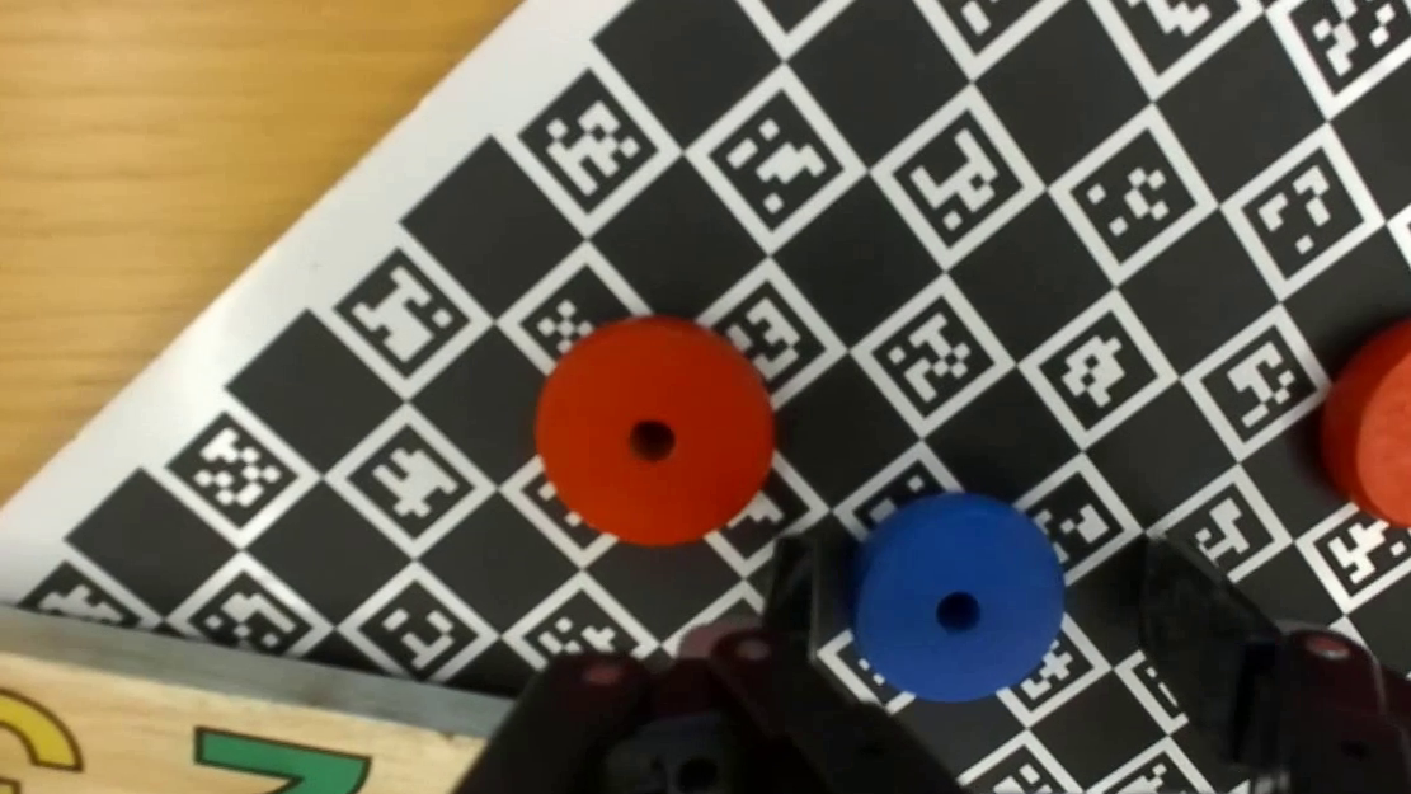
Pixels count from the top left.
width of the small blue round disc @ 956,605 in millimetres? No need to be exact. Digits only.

36

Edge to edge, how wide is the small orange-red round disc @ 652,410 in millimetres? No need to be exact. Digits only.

36

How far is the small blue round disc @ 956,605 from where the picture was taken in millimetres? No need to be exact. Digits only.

164

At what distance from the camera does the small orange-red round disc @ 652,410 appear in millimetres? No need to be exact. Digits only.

143

